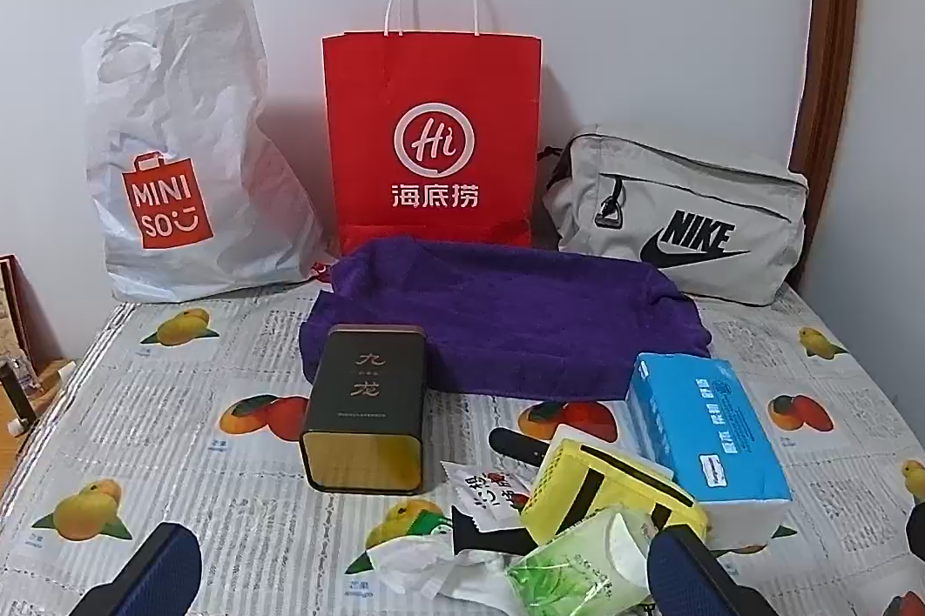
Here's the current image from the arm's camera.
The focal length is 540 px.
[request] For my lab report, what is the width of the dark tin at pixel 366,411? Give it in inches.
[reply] 3.0
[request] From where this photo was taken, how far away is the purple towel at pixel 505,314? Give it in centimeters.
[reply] 54.5
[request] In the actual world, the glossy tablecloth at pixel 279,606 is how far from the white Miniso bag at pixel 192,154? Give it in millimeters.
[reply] 398
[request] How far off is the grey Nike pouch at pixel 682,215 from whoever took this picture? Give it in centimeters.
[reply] 55.4
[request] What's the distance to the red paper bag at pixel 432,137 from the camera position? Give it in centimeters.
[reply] 52.8
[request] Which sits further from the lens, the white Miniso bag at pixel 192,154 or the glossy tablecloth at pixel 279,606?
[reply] white Miniso bag
